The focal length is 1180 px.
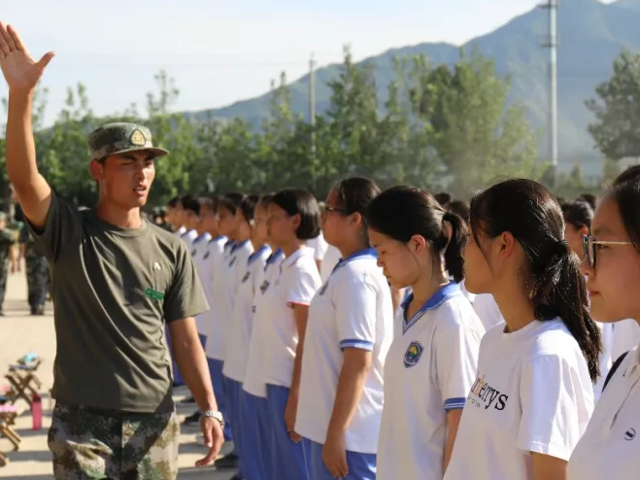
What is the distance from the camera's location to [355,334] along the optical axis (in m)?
4.84

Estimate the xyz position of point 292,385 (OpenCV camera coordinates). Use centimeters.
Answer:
(-13, 71, 578)

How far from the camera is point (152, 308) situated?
4481 millimetres

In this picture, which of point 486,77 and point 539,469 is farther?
point 486,77

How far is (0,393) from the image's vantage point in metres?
11.3

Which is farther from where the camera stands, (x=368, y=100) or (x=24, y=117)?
(x=368, y=100)

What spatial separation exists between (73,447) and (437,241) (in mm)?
1476

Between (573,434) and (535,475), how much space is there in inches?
5.5

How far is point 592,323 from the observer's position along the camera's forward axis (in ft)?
10.2

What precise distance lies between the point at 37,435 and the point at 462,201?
19.3ft

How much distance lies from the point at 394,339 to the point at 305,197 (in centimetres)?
275

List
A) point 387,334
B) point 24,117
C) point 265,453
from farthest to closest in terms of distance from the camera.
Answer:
point 265,453 > point 387,334 > point 24,117

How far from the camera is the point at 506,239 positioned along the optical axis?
10.3ft

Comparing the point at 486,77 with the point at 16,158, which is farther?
the point at 486,77

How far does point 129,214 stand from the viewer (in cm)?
452

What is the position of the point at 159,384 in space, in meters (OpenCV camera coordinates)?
(-0.60, 0.54, 4.45)

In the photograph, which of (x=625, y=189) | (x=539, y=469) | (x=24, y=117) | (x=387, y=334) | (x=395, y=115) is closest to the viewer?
(x=625, y=189)

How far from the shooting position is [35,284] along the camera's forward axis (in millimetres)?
23494

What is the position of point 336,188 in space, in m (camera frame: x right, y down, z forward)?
(0.07, -0.23, 5.33)

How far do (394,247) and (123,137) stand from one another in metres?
1.11

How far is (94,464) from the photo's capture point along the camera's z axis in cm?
425

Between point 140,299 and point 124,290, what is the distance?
2.8 inches

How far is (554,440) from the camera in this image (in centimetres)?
287
